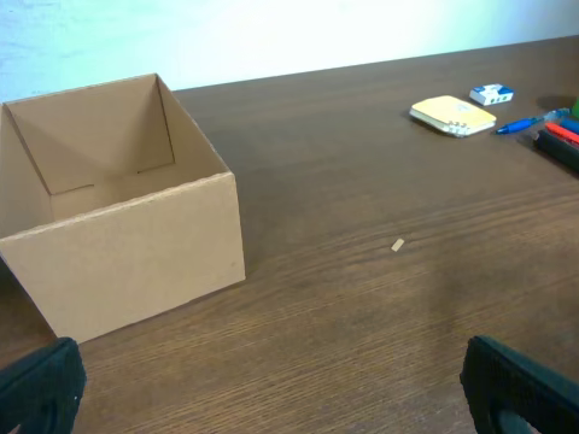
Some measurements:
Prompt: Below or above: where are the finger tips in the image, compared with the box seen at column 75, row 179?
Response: below

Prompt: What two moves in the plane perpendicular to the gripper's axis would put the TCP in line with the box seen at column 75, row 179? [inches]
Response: left 8.0 in, then down 2.5 in

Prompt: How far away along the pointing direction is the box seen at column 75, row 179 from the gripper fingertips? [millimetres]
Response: ~295 mm

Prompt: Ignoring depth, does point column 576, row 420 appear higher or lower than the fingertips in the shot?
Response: lower

